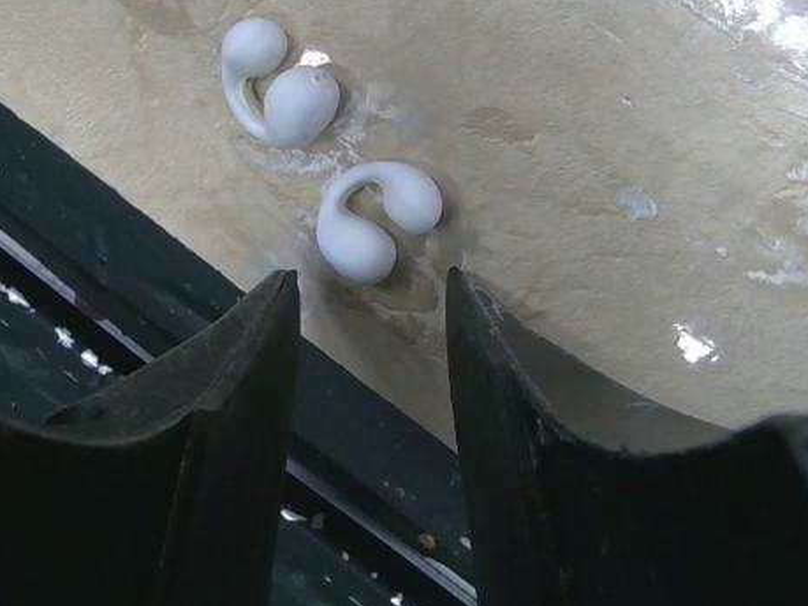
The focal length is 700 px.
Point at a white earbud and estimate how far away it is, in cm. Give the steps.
Pixel: (356, 245)
Opposite edges: (327, 261), (416, 168)
Size in pixels = √((416 − 327)² + (261 − 168)²) = 129 px
Real size ≈ 2.8 cm
Depth = focal length × real size ÷ size in pixels = 700 × 2.8 ÷ 129 = 15.2 cm
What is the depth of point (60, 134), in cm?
16.9
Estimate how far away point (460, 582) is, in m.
0.17
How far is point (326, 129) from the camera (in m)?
0.15
